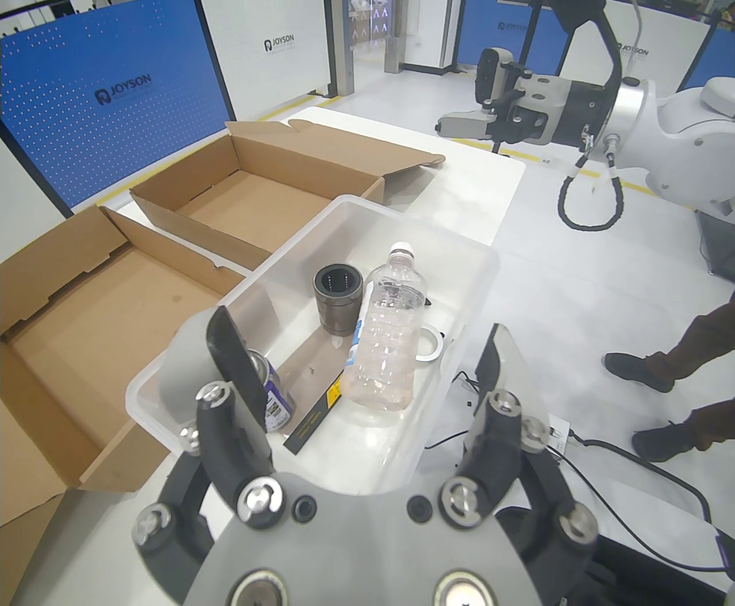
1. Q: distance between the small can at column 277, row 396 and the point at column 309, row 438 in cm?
Around 5.8 cm
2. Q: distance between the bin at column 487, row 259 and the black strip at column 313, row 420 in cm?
Around 23.4 cm
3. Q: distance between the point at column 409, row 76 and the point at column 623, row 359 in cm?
Around 435.3 cm
